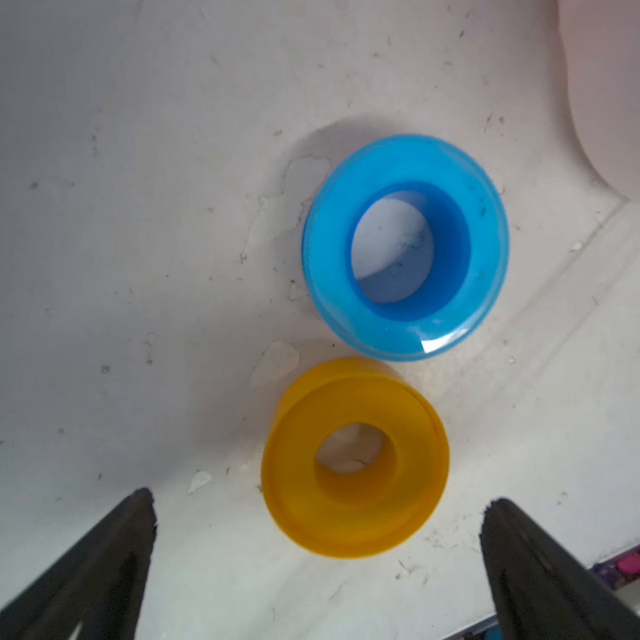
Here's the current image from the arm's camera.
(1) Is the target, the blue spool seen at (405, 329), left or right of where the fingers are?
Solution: right
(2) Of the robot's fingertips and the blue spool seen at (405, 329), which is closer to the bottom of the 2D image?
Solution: the robot's fingertips
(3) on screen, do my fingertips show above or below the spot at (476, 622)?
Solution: above
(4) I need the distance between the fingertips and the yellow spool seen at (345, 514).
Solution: 1.6 cm
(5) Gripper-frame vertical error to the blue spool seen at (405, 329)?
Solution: 4.1 cm up
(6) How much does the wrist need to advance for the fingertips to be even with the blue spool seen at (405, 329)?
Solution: 2.2 cm
